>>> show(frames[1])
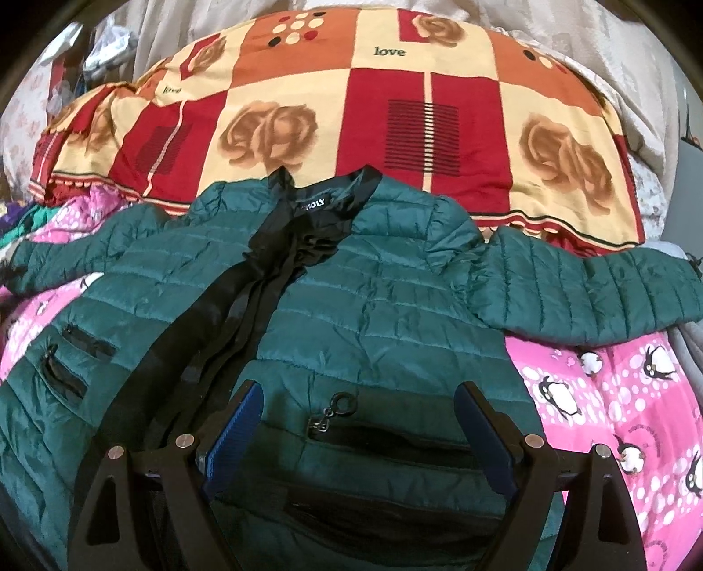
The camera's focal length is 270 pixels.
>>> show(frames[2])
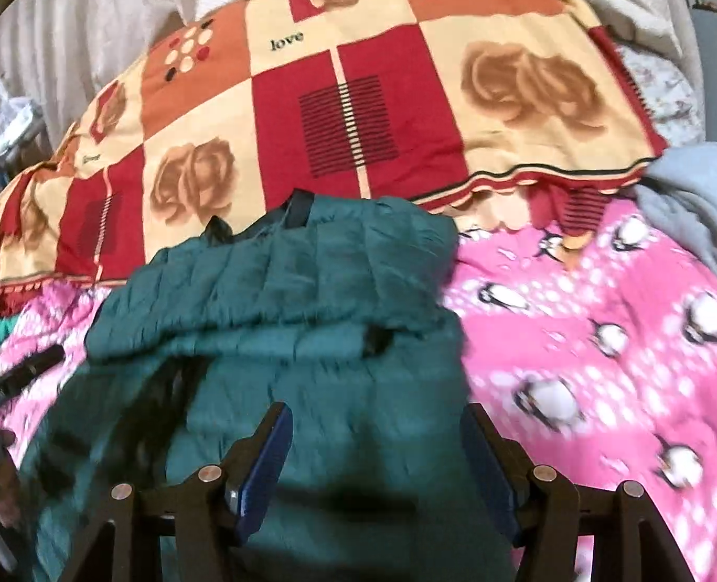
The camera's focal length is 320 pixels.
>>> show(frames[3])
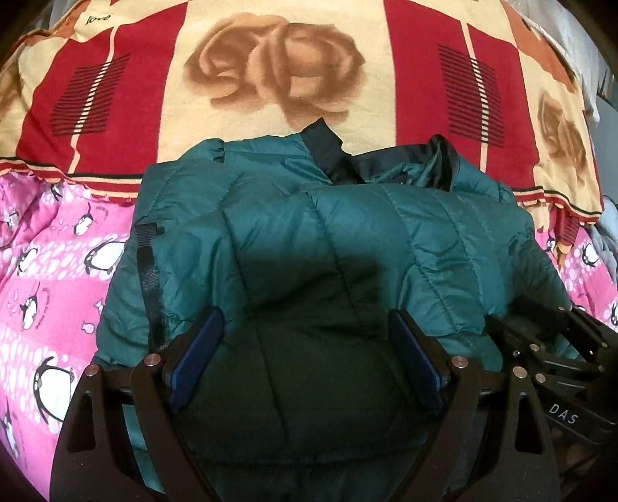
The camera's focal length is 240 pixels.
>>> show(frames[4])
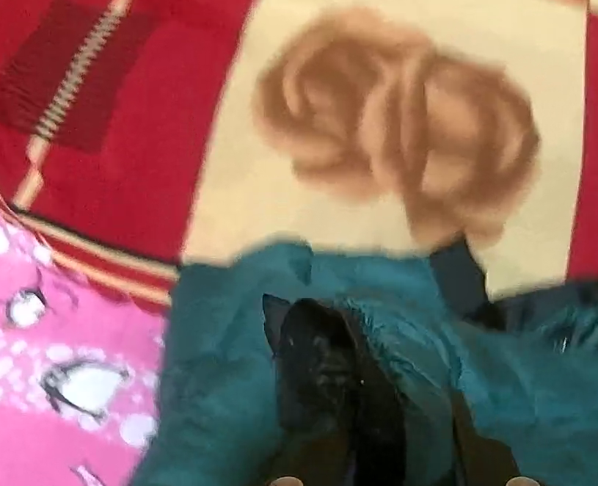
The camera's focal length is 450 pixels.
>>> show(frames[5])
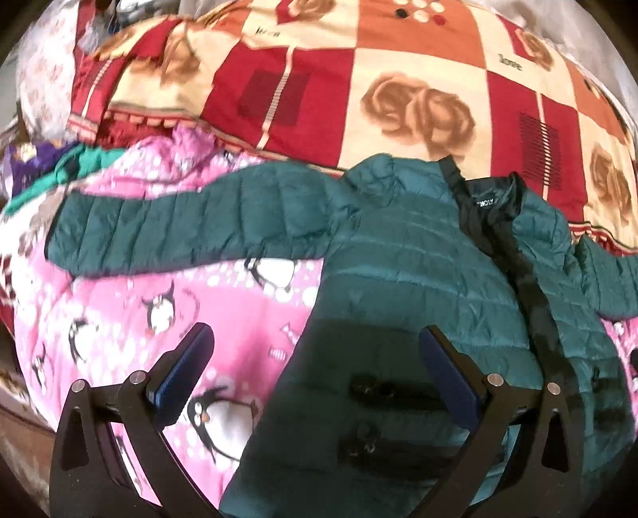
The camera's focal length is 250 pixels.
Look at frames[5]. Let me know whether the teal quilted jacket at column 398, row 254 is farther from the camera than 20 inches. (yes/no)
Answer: no
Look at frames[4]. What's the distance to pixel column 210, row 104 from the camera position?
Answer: 12.6 inches from the camera.
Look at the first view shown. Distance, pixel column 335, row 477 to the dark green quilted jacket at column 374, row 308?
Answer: I'd say 5.6 inches.
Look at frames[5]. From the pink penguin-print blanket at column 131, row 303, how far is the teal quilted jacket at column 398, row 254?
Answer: Best guess: 10.4 inches.
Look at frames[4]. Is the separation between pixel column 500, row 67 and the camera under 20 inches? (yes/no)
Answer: yes
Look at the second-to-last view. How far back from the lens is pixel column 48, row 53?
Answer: Approximately 12.4 inches.
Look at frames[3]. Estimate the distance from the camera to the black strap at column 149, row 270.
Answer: About 3.9 inches from the camera.
